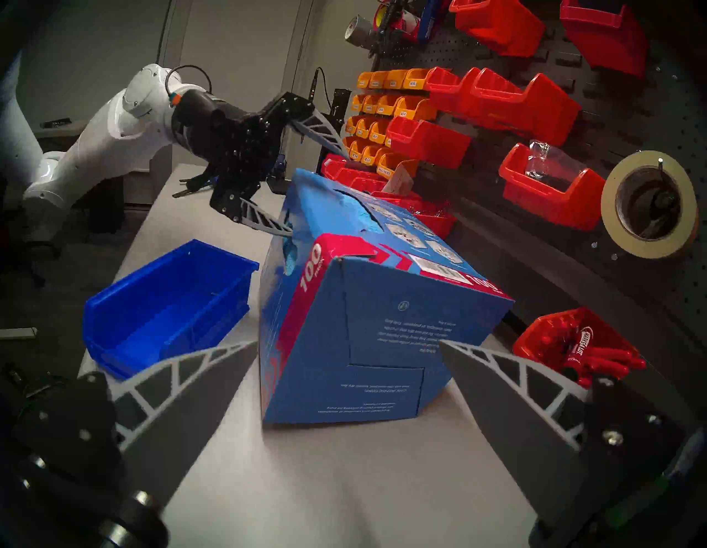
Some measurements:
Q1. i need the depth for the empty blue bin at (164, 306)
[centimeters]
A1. 33.7 centimeters

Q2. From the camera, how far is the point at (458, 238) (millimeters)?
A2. 567 millimeters

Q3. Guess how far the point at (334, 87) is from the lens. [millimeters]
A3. 1552 millimeters

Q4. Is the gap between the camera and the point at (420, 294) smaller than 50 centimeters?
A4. Yep

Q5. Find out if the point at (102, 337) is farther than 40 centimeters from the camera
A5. Nope

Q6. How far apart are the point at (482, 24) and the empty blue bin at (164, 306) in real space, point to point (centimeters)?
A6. 65.4 centimeters

